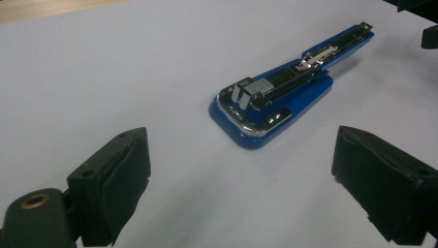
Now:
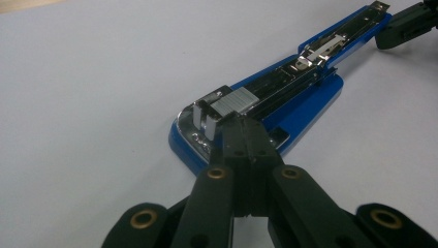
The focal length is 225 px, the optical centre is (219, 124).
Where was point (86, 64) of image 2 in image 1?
[143, 54]
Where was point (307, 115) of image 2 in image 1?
[304, 102]
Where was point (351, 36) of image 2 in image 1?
[341, 48]
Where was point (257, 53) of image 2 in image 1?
[270, 55]
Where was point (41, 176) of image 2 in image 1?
[127, 127]
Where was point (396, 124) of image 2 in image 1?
[368, 114]
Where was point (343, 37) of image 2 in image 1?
[335, 48]
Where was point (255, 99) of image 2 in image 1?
[271, 86]
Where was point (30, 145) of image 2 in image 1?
[116, 107]
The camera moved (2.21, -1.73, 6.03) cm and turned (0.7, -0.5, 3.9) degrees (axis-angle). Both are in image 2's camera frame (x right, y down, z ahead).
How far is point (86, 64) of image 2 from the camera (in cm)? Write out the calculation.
Match in image 1: (143, 54)
Lens distortion: small
Without the rotation = (143, 54) rotated by (-0.7, 0.5, -3.9) degrees = (141, 62)
Disparity in x = 141 - 86 = 55 px
Pixels from centre = 141 - 219 = -78 px
Depth = (focal length * move right - pixels from centre * move ahead) / disparity = (225 * 2.21 - (-78) * 6.03) / 55 = (497.25 - (-470.34)) / 55 = 967.59 / 55 = 17.6 cm
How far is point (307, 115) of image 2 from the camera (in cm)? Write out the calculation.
Match in image 1: (304, 102)
Lens distortion: small
Without the rotation = (304, 102) rotated by (-0.7, 0.5, -3.9) degrees = (305, 99)
Disparity in y = 99 - 115 = -16 px
Pixels from centre = 99 - 124 = -25 px
Depth = (focal length * move down - pixels from centre * move ahead) / disparity = (225 * (-1.73) - (-25) * 6.03) / (-16) = (-389.25 - (-150.75)) / (-16) = -238.5 / (-16) = 14.9 cm
